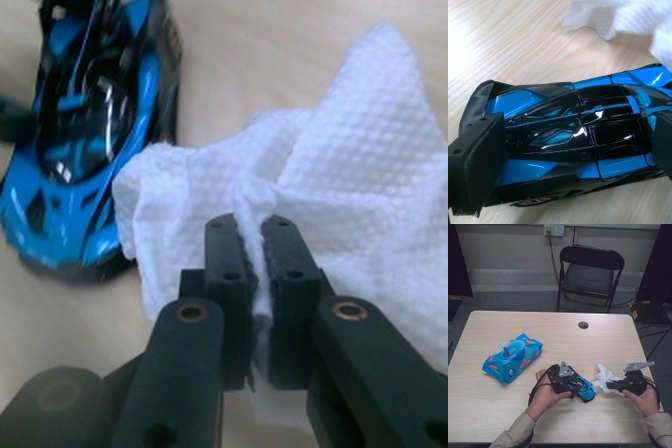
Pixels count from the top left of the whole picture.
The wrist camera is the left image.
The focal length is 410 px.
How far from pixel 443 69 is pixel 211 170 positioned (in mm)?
123

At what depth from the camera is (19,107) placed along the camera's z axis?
149 millimetres

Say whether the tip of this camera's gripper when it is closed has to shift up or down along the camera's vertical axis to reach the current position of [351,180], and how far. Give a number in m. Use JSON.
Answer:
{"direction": "up", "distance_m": 0.019}

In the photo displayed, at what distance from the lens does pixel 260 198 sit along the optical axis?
9.5 cm

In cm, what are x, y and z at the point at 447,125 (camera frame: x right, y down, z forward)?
(8.3, -3.6, 15.3)

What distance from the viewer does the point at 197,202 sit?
10.0 cm

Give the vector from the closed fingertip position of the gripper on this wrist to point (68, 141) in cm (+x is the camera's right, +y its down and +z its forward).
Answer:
(-6.6, -4.1, 4.2)

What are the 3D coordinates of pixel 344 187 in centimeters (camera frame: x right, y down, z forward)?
(3.0, -0.9, 10.1)

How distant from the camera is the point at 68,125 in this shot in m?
0.15

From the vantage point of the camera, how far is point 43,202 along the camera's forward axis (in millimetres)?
149

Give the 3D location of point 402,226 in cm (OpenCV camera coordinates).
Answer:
(4.3, 0.1, 9.9)

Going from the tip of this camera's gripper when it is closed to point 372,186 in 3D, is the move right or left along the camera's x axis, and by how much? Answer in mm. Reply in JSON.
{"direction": "right", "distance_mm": 31}

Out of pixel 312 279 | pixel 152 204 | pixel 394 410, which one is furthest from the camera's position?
pixel 152 204

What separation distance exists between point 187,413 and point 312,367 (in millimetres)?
31

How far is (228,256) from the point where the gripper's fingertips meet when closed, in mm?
34

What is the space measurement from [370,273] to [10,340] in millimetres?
133

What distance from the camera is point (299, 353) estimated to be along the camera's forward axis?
0.07 meters

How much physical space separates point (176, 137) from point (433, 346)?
13.3 cm

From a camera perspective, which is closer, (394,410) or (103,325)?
(394,410)

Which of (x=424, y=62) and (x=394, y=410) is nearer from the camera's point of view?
(x=394, y=410)

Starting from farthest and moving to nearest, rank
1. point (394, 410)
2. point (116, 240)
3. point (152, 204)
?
point (116, 240) > point (152, 204) > point (394, 410)

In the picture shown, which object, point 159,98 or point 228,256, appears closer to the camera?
point 228,256

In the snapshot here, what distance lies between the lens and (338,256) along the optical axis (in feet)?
0.33

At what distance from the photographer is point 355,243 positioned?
10.0cm

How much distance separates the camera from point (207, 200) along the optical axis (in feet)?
0.33

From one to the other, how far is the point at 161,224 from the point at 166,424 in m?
0.07
